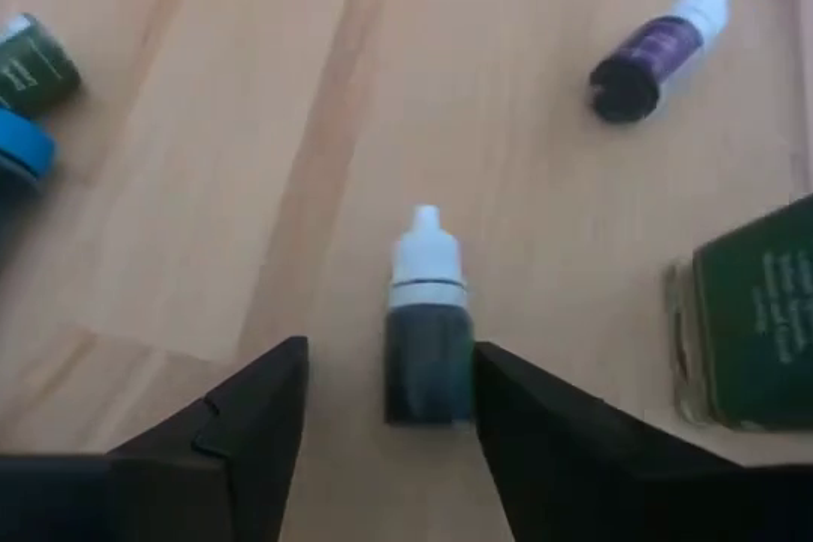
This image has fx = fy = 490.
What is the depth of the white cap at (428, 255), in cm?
10.7
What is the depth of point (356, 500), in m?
0.103
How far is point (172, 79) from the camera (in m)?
0.132
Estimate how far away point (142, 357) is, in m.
0.110
